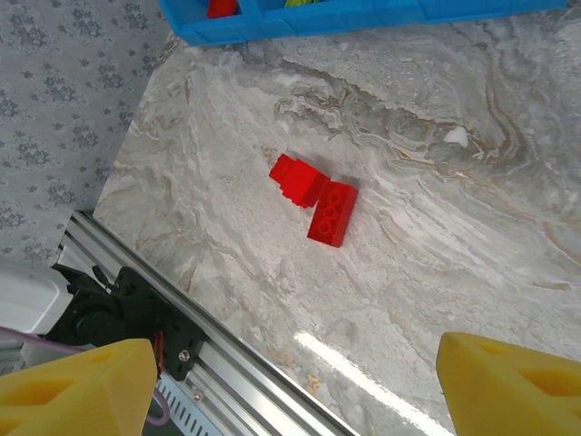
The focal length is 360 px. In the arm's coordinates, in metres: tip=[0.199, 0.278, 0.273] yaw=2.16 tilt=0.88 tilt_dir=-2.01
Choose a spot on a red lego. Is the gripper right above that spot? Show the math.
Red lego: at (331, 215)
Where the gripper would land: (452, 327)
Offset right in the image: about -0.099 m
Offset up in the image: about 0.112 m
Image right, in the arm's axes = (cos(yaw), sin(yaw)) = (cos(2.16), sin(2.16)) = (-0.556, 0.831)
Image up, in the arm's axes = (-sin(yaw), cos(yaw)) = (-0.831, -0.556)
Move = offset right * image right + offset up * image up = -0.099 * (-0.556, 0.831) + 0.112 * (-0.831, -0.556) = (-0.038, -0.145) m
Target = tip + move = (0.199, 0.278) + (-0.038, -0.145) = (0.161, 0.133) m
Length of the move = sqrt((-0.038)^2 + (-0.145)^2) = 0.150 m
Lined up (within 0.02 m)? 0.150 >= 0.02, so no
